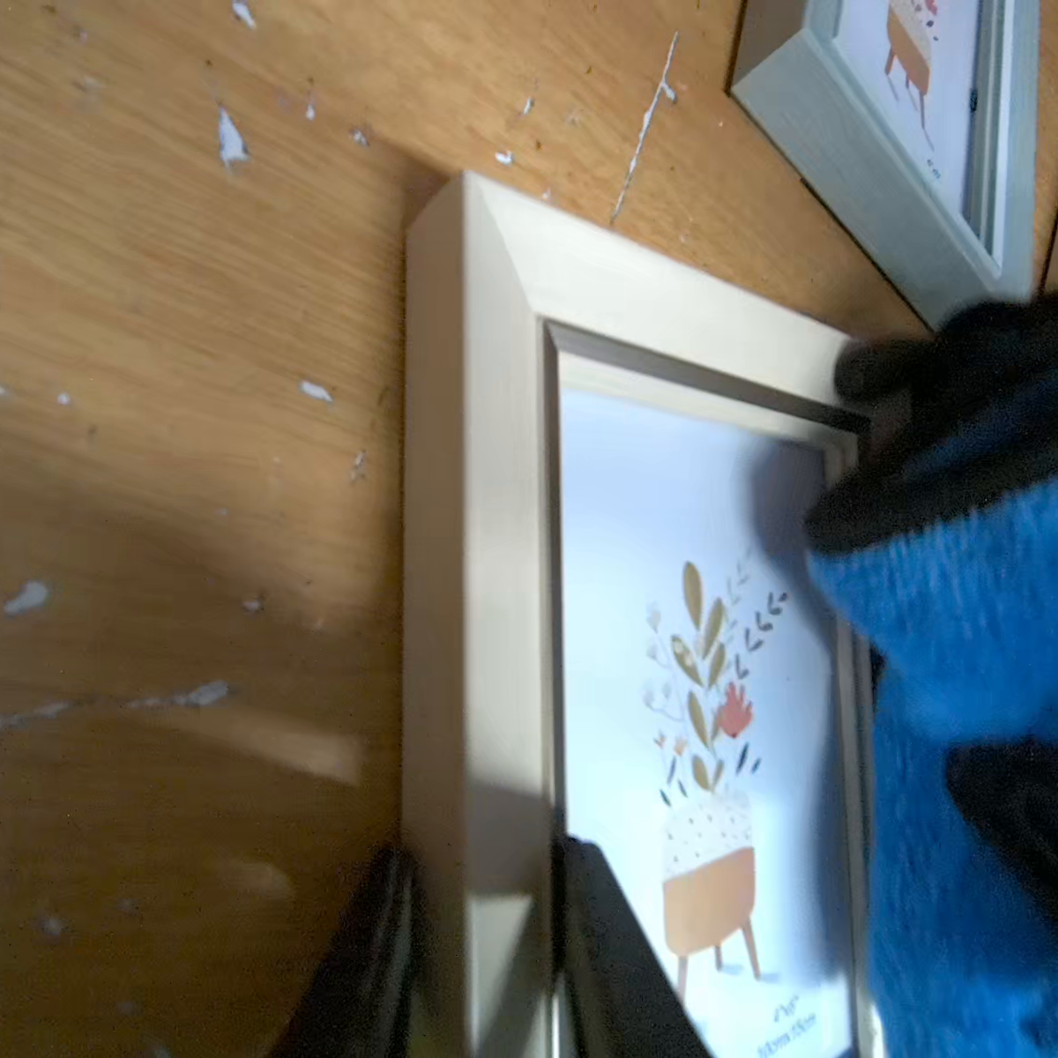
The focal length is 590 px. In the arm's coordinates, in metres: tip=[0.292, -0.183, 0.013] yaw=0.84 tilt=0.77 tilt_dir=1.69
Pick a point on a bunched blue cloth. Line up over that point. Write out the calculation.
Bunched blue cloth: at (1021, 643)
Where the gripper would land: (465, 863)
Offset right in the image ≈ 0.100 m
Offset up in the image ≈ 0.031 m
Image right, in the arm's axes = (cos(yaw), sin(yaw)) = (cos(0.84), sin(0.84)) = (0.667, 0.745)
Image up, in the arm's axes = (-sin(yaw), cos(yaw)) = (-0.745, 0.667)
Move = offset right × image right + offset up × image up = 0.100 × (0.667, 0.745) + 0.031 × (-0.745, 0.667) = (0.044, 0.095) m
Goal = tip + move = (0.292, -0.183) + (0.044, 0.095) = (0.336, -0.088) m
Length of the move = √(0.044² + 0.095²) = 0.105 m
Lined up before the move (within 0.02 m)? 0.105 ≥ 0.02, so no
